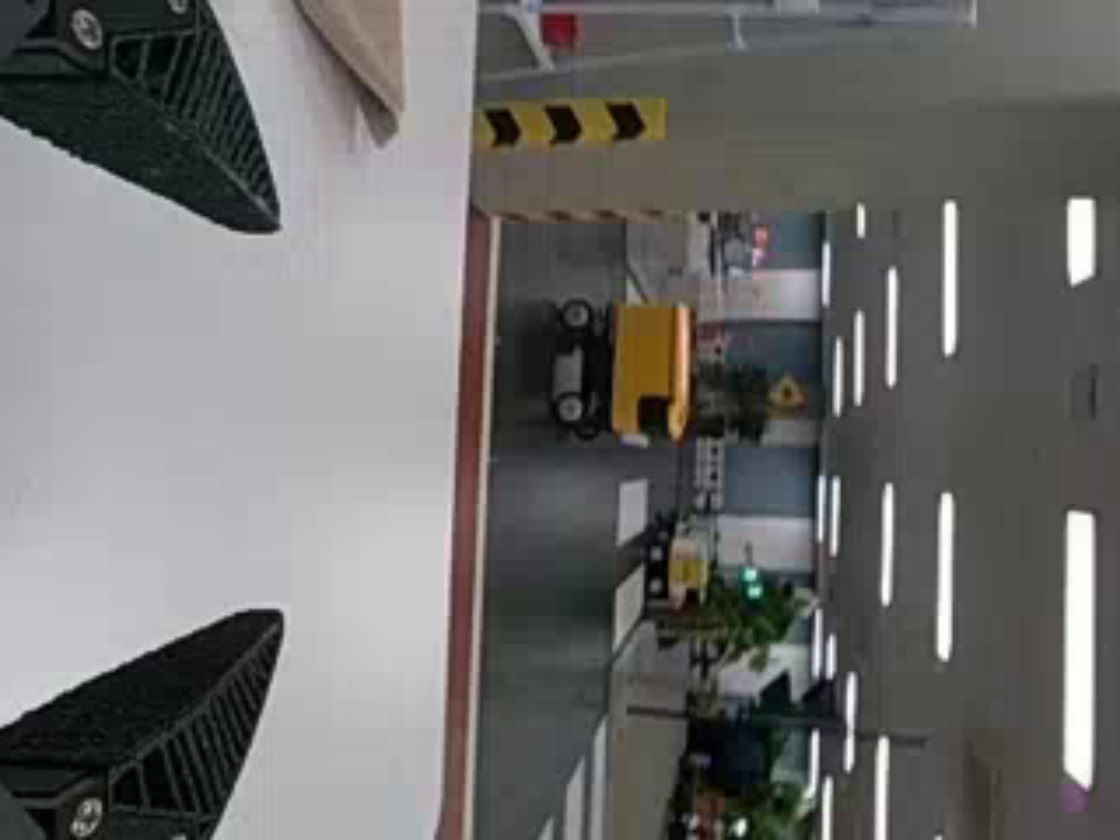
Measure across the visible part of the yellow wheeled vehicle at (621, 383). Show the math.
Physical size ≈ 71.1 cm
Edge pixels: (620, 433), (624, 307)
Size in the image = sqrt((624 - 620)^2 + (433 - 307)^2) = 126 px
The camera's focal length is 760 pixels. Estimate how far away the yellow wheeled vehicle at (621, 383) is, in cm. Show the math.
Depth = focal length * physical size / size in the image = 760 * 71.1 / 126 = 428.9 cm
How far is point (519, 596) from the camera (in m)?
3.836
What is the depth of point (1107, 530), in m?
3.442
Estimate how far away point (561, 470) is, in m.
4.643
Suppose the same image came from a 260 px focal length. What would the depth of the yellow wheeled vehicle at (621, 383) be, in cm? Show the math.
Depth = focal length * physical size / size in the image = 260 * 71.1 / 126 = 146.7 cm
